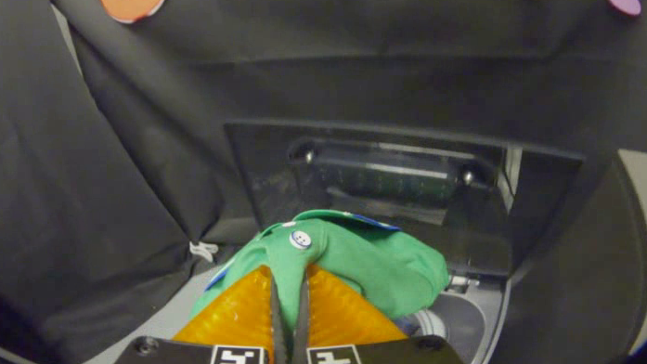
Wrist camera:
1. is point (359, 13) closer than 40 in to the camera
yep
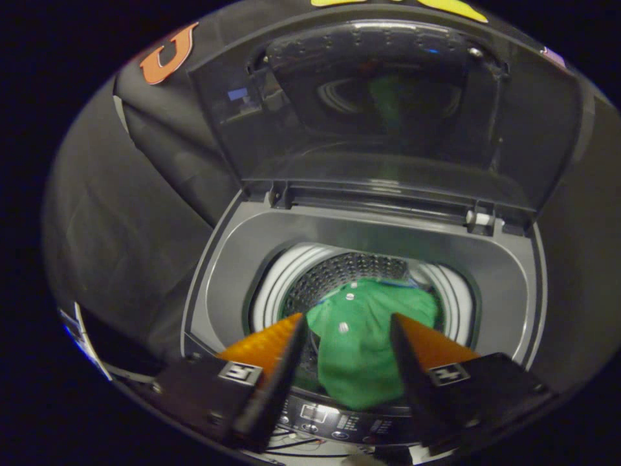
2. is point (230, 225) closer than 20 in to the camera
yep
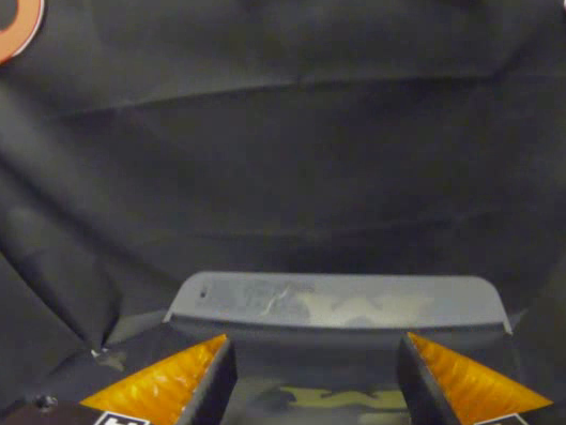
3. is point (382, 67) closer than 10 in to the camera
nope
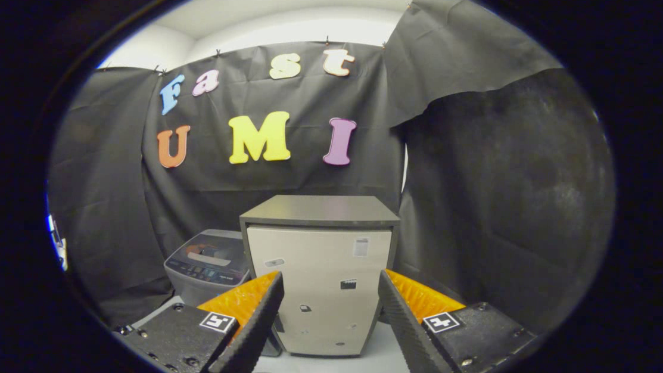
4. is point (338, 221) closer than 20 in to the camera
yep
